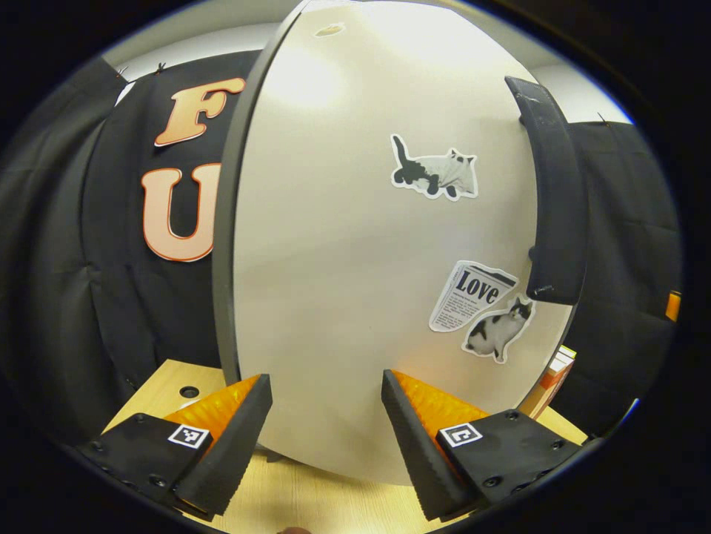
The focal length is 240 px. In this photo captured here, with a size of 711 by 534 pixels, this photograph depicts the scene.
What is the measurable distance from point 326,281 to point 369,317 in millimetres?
36

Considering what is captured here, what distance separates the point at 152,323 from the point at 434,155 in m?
0.812

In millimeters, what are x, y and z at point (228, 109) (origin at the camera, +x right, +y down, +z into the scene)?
(-352, -537, 476)

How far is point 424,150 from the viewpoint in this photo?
0.414 ft

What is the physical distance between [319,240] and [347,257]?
0.065 feet

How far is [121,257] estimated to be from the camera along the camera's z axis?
442 millimetres

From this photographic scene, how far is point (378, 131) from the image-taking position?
12.5 cm

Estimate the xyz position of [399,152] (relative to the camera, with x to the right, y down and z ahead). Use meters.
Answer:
(0.029, -0.078, 0.127)

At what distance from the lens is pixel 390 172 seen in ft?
0.423

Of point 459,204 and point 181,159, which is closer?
point 459,204

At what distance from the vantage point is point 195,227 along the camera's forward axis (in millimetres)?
518

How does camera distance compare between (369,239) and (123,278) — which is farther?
(123,278)

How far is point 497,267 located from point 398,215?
0.246ft

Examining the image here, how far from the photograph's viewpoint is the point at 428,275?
0.450 ft

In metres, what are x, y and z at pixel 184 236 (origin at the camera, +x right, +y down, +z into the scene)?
(-0.455, -0.095, 0.510)

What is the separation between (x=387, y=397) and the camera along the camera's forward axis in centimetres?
12.7

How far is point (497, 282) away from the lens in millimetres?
135

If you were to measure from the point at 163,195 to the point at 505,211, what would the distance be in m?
0.729

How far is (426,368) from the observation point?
145 millimetres

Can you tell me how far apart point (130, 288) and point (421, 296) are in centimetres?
77.9

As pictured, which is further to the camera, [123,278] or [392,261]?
[123,278]
